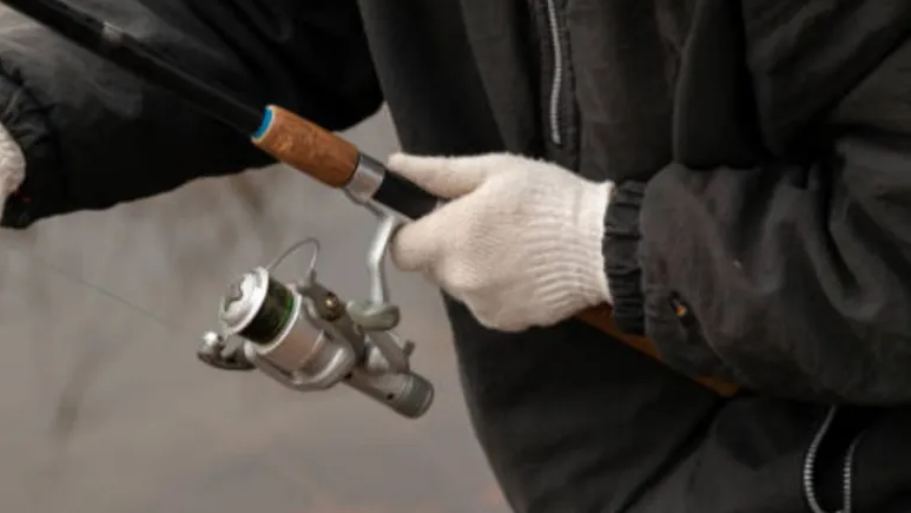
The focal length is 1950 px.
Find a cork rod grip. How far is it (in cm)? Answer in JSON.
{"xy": [646, 346], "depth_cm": 112.9}
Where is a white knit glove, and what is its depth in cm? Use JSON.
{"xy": [508, 237], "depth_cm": 110.0}
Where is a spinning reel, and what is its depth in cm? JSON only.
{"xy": [318, 333], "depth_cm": 110.9}
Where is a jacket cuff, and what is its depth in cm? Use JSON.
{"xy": [24, 132], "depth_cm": 117.1}
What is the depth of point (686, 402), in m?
1.17
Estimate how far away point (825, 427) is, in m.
1.10
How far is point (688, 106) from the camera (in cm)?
105.6
